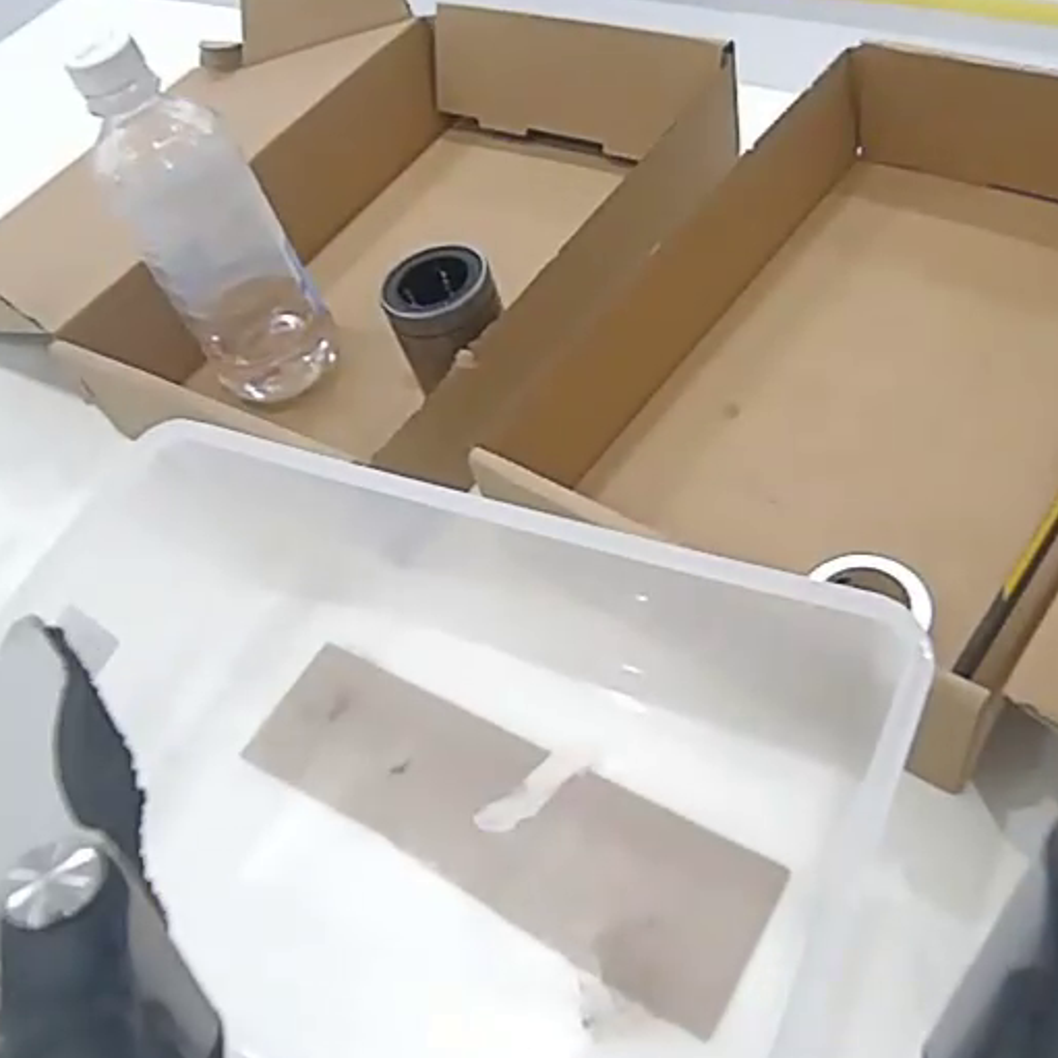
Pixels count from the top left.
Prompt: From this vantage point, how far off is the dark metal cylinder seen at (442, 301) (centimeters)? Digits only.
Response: 46.7

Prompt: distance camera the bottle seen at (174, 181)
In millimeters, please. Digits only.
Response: 416

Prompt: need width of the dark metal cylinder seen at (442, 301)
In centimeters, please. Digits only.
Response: 4.9

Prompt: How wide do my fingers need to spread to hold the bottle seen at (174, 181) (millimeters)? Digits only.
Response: 61

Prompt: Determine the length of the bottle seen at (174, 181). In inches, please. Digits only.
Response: 7.0

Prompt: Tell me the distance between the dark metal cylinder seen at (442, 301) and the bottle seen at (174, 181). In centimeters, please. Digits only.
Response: 12.5

